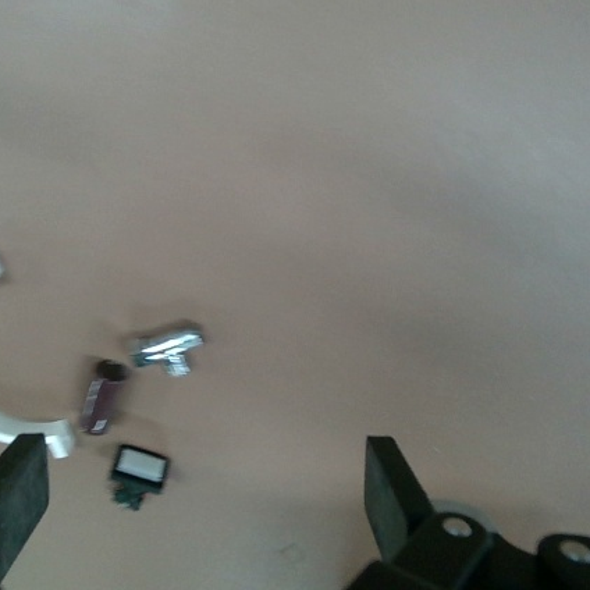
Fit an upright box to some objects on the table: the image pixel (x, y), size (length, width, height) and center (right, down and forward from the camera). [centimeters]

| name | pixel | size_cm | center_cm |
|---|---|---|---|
| silver metal connector | [167, 347] | [5.9, 3.9, 1.9] | [-10.8, 4.5, 45.2] |
| dark cylindrical capacitor | [110, 376] | [6.1, 2.5, 2.7] | [-16.7, 8.8, 46.2] |

